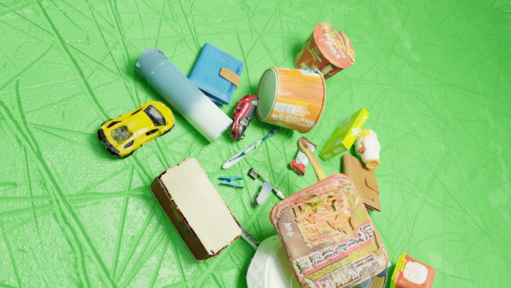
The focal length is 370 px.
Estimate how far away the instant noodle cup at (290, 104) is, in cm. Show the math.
Edge pixels: (256, 94), (326, 94)
True span ≈ 15.7 cm
Span in the image = 326 - 256 = 70 px
Depth = focal length · true span / span in the image = 370 · 15.7 / 70 = 83.0 cm
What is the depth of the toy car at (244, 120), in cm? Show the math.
Edge pixels: (250, 94), (235, 140)
True span ≈ 10.4 cm
Span in the image = √((250 - 235)² + (140 - 94)²) = 48 px
Depth = focal length · true span / span in the image = 370 · 10.4 / 48 = 80.2 cm
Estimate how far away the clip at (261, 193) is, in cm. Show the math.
Edge pixels: (268, 184), (254, 206)
True span ≈ 5.5 cm
Span in the image = √((268 - 254)² + (206 - 184)²) = 26 px
Depth = focal length · true span / span in the image = 370 · 5.5 / 26 = 78.3 cm
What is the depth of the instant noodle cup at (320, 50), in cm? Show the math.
Edge pixels: (329, 23), (297, 68)
True span ≈ 14.7 cm
Span in the image = √((329 - 297)² + (68 - 23)²) = 55 px
Depth = focal length · true span / span in the image = 370 · 14.7 / 55 = 98.9 cm
